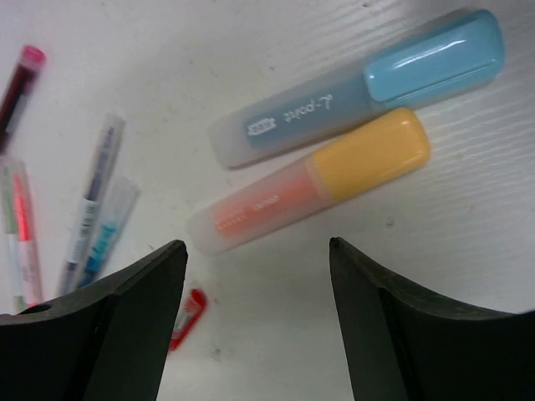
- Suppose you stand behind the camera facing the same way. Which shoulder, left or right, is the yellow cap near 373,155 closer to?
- right
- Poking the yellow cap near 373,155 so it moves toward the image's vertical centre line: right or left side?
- right
